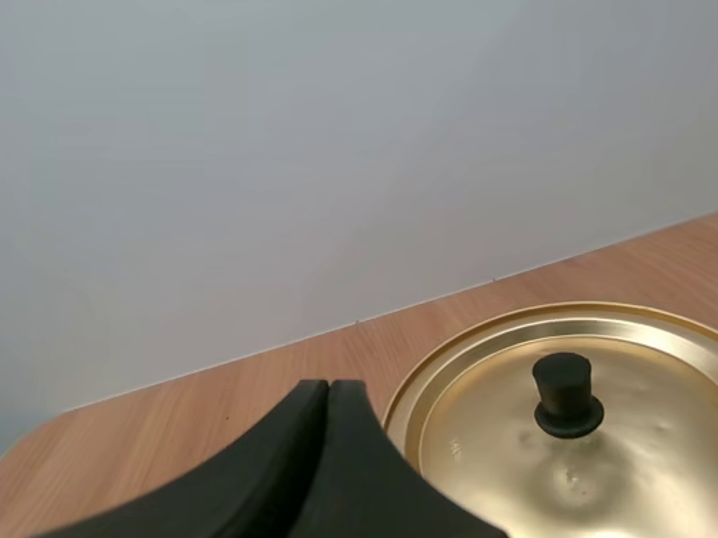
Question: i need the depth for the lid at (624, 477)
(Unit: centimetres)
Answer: 17.8 centimetres

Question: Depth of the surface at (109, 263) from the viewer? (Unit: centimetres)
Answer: 47.9 centimetres

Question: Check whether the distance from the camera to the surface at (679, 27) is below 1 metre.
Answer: yes

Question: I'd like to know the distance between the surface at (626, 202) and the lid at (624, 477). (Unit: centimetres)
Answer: 37.6 centimetres

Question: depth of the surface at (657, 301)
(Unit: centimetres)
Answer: 39.7 centimetres

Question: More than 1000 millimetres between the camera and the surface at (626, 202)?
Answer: no

